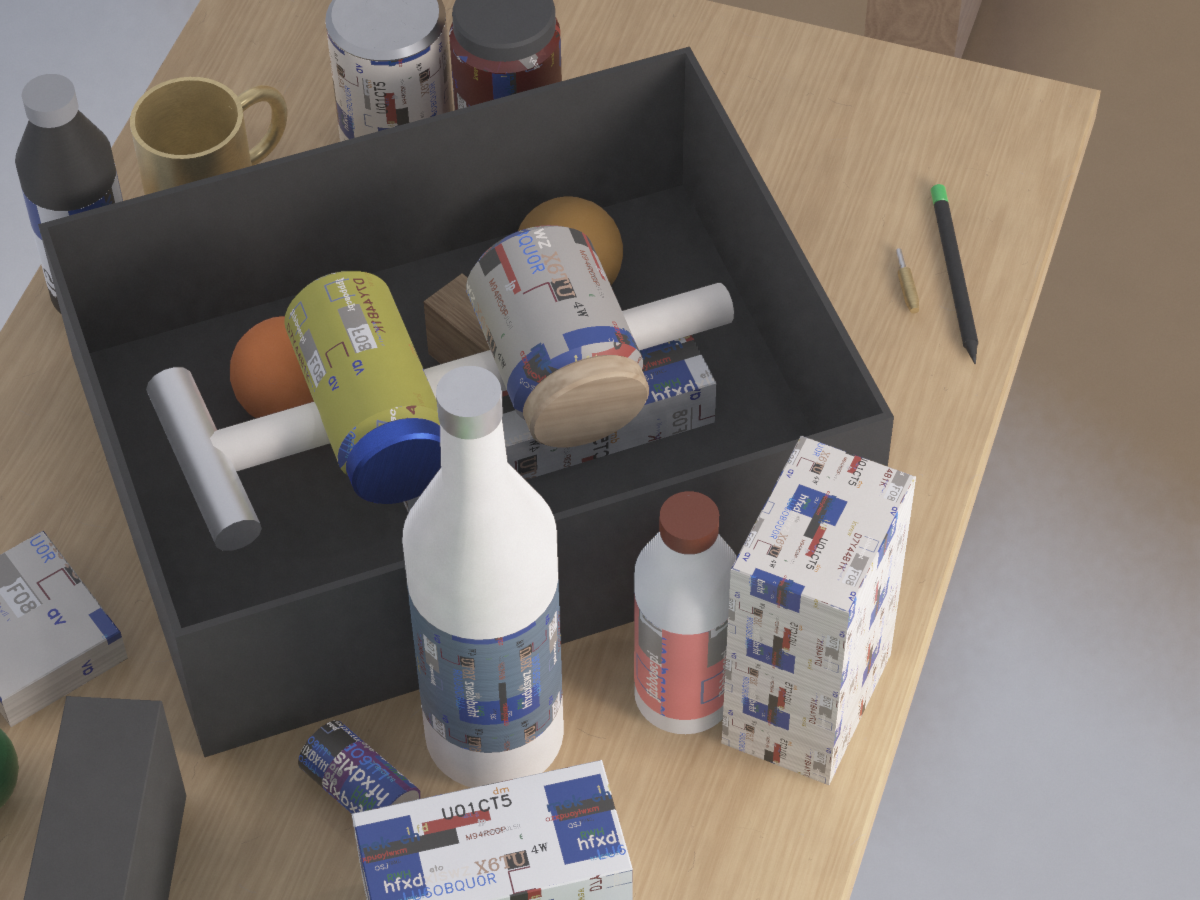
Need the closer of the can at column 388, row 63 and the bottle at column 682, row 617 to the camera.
the bottle
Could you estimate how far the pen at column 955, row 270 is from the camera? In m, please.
1.68m
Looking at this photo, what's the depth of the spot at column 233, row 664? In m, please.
1.43m
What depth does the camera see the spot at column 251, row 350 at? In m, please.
1.58m
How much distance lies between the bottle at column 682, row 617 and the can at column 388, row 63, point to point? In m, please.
0.45m
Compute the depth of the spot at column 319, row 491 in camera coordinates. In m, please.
1.59m
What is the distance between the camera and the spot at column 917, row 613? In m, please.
1.54m
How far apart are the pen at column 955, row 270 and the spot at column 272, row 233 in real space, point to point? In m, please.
0.42m
